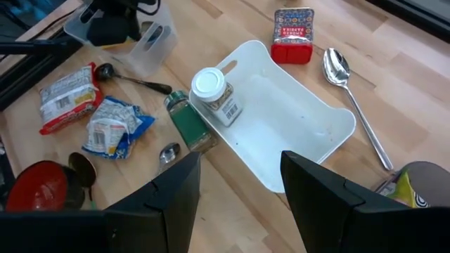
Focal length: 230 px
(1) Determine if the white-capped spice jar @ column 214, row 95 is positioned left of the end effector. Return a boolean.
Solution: True
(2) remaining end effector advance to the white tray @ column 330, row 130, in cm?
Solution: 21.6
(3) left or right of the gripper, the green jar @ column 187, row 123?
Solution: left
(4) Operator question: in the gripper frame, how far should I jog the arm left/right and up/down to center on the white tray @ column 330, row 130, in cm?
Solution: right: 14.5, down: 6.9
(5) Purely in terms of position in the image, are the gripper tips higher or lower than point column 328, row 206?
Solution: Higher
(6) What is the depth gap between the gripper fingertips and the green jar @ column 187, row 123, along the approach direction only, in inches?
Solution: 9.5
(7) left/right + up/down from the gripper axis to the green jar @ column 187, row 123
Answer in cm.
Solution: left: 6.9, down: 6.8
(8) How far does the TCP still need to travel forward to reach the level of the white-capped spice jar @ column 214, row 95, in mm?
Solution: 188
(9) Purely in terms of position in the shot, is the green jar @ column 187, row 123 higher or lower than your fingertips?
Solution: Higher
